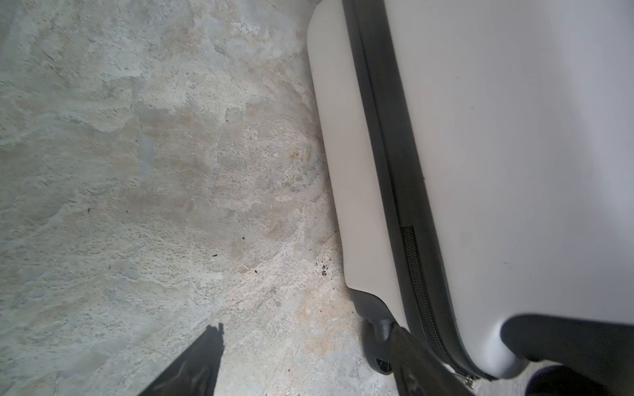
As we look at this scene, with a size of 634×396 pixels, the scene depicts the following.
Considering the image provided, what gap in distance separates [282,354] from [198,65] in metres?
0.27

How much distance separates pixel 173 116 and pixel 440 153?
21.1 centimetres

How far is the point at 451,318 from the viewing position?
0.462 feet

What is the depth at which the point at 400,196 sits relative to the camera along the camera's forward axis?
16.3cm

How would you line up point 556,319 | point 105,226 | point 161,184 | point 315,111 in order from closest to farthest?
1. point 556,319
2. point 105,226
3. point 161,184
4. point 315,111

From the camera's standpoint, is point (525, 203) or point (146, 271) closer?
point (525, 203)

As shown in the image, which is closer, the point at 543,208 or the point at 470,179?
the point at 543,208

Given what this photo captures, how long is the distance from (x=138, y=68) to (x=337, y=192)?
20.2 centimetres

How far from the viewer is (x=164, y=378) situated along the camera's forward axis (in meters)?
0.07

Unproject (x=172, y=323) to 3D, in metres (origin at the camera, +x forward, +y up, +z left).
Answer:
(0.167, -0.080, 0.101)

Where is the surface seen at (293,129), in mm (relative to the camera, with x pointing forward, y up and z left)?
(252, 85, 16)

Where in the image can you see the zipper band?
(388, 137)

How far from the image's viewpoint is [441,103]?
5.36 inches

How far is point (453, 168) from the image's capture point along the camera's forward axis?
0.439 feet

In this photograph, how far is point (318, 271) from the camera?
0.24 metres

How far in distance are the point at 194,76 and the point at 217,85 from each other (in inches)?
0.78

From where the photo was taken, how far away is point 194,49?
21.1 centimetres

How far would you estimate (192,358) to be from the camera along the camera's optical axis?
0.236 feet
